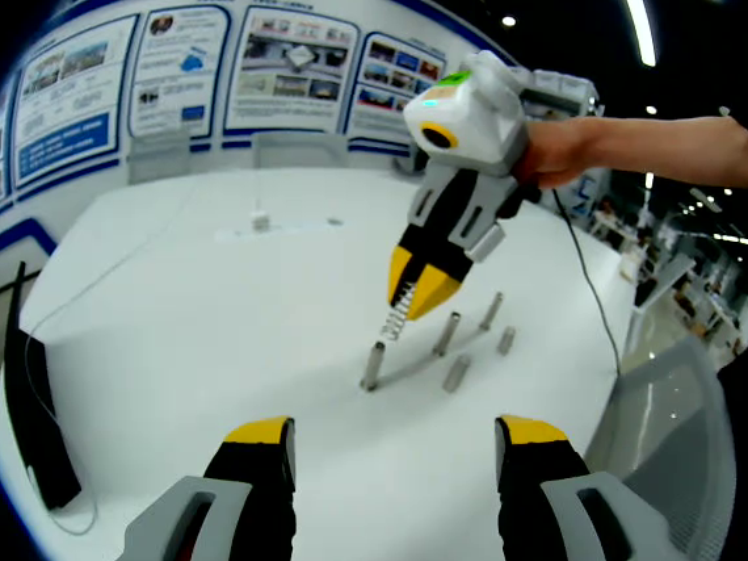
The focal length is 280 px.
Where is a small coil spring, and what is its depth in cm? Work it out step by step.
Pixel: (395, 319)
Opposite edges: (387, 338), (414, 284)
Size in pixels = √((414 - 387)² + (338 - 284)²) = 60 px
True size ≈ 5.0 cm
Depth = focal length × true size / size in pixels = 280 × 5.0 / 60 = 23.3 cm
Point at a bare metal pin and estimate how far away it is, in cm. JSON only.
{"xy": [454, 317], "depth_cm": 28.8}
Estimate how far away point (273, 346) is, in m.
0.274
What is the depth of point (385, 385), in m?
0.266
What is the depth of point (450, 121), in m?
0.142
